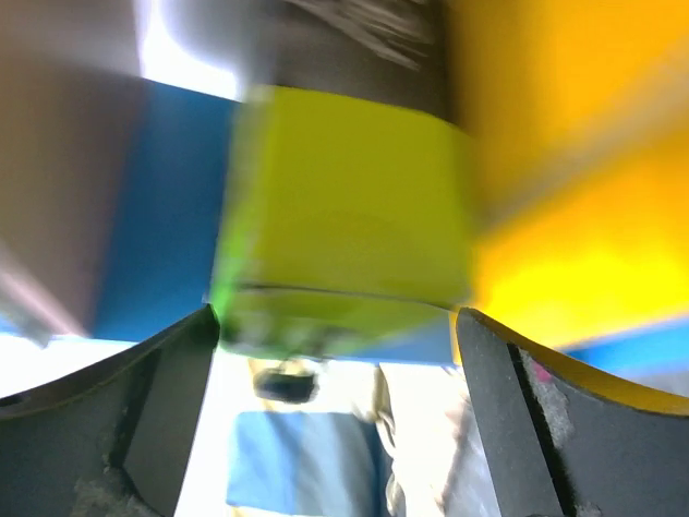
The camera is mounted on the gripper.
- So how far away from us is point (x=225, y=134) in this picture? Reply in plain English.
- Somewhere near 31.8 centimeters.
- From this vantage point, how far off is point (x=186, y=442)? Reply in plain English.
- It's about 12.0 centimeters away.
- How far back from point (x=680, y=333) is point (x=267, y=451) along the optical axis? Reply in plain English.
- 42.8 centimeters farther.
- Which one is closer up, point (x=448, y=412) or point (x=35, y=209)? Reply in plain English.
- Point (x=35, y=209) is nearer.
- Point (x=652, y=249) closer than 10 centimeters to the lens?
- Nope.
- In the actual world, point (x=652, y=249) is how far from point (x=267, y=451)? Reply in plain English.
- 68.6 centimeters or so.
